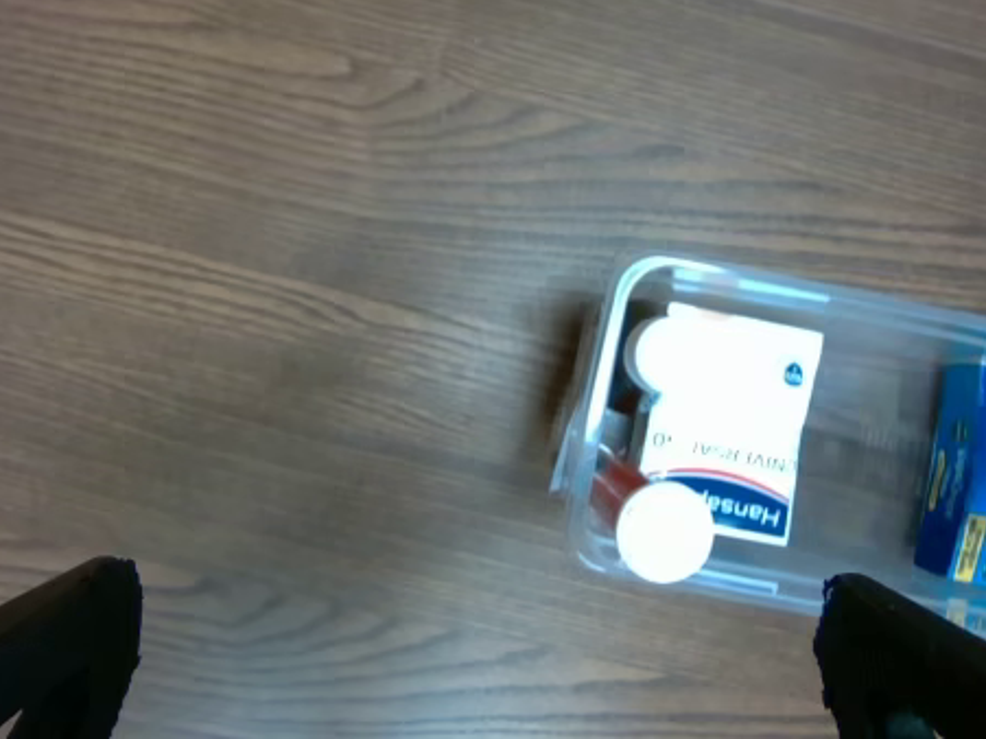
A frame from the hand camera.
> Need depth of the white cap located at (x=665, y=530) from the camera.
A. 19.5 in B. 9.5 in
B.
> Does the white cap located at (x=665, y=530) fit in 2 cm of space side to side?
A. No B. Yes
A.
